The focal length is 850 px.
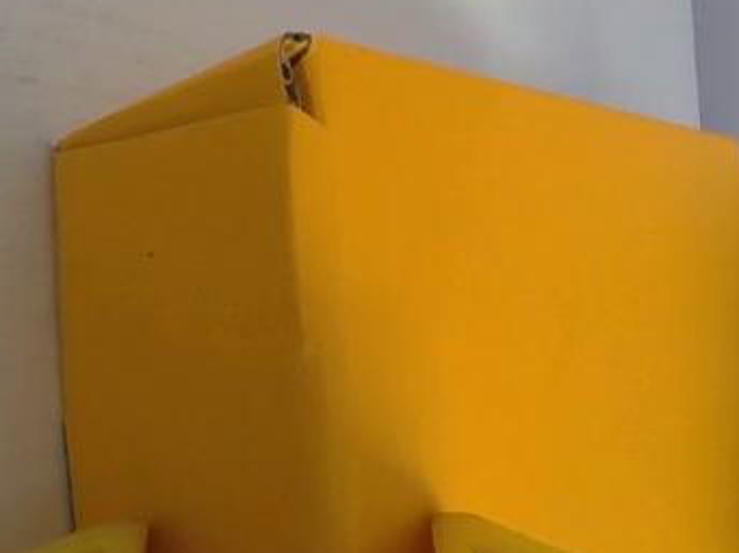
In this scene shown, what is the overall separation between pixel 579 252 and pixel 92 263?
0.211 feet

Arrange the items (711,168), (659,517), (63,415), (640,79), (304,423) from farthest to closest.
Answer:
1. (640,79)
2. (711,168)
3. (659,517)
4. (63,415)
5. (304,423)

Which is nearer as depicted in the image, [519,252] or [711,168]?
[519,252]

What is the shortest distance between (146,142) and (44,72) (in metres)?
0.02

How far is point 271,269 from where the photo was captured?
0.07 metres

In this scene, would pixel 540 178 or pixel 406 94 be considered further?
pixel 540 178

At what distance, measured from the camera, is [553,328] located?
11.0 cm

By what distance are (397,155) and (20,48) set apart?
47 mm

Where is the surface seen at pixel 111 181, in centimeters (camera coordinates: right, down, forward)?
(-2.7, -1.0, 8.7)

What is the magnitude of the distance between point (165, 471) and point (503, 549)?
1.28 inches

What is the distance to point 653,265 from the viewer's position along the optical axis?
139 millimetres

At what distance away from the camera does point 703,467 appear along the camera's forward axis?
0.15 m

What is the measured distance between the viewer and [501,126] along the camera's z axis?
102mm

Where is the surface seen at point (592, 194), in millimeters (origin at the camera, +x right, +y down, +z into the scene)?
(30, -11, 122)

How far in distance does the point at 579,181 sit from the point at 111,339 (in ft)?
0.22

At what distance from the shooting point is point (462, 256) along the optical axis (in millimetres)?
94

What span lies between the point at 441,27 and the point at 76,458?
15.5 cm

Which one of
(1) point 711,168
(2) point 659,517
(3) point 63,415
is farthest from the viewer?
(1) point 711,168

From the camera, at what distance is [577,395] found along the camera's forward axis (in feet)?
0.38

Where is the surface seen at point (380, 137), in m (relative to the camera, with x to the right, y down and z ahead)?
(0.001, -0.013, 0.083)

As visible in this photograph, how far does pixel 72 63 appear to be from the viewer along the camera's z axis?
0.10m

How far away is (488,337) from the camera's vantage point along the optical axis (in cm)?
9.8

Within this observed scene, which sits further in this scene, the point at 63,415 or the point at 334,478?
the point at 63,415
